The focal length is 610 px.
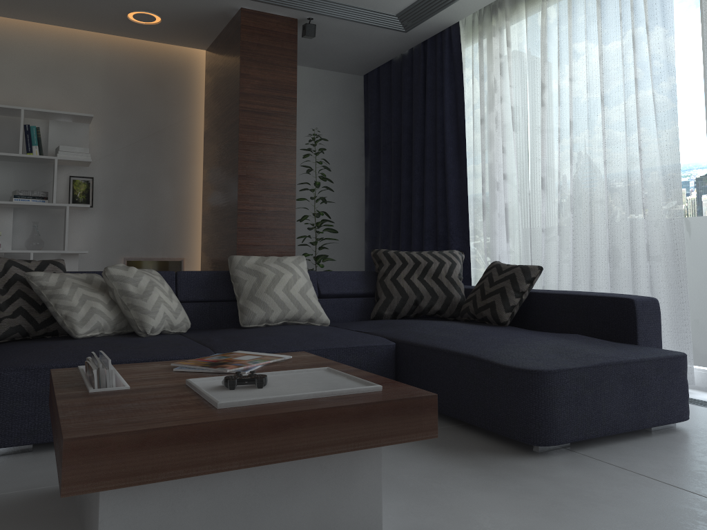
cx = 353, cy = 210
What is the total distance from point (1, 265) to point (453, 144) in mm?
3305

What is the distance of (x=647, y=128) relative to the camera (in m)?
3.39

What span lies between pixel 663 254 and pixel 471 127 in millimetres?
1906

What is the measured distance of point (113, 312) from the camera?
2.78 m

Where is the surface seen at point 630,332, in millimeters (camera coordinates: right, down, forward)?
(1225, 538, 2694)

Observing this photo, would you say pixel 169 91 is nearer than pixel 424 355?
No

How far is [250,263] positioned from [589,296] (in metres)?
1.74

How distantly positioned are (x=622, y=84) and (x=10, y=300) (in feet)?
11.2

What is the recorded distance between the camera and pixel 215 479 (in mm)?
1280

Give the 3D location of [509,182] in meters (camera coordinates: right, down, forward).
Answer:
(1.11, -0.20, 4.34)

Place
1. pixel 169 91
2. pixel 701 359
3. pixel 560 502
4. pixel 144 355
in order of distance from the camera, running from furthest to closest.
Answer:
pixel 169 91 > pixel 701 359 > pixel 144 355 > pixel 560 502

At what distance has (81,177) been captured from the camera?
5.00 meters

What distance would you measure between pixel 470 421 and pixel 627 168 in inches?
75.4

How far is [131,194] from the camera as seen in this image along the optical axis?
5.19 metres

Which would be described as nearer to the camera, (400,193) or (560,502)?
(560,502)

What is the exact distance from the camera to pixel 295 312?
10.5ft

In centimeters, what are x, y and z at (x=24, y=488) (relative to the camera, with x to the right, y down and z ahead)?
(-95, 80, 176)

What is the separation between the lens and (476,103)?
15.5ft

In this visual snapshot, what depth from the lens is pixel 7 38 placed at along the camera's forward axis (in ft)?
15.9

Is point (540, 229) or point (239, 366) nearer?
point (239, 366)

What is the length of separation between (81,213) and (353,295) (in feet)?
8.59

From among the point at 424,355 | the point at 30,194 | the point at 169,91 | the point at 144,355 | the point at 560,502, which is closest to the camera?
the point at 560,502

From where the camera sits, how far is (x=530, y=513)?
1.59 m
